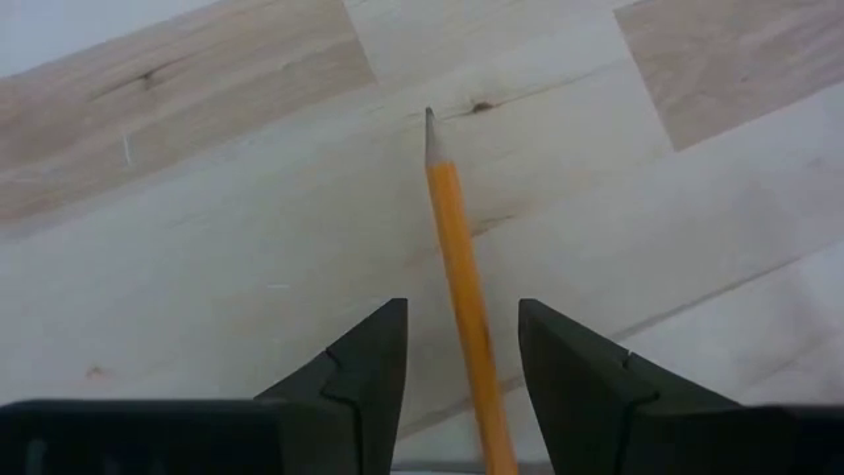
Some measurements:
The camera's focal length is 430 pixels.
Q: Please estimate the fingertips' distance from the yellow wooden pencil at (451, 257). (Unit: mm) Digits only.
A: 16
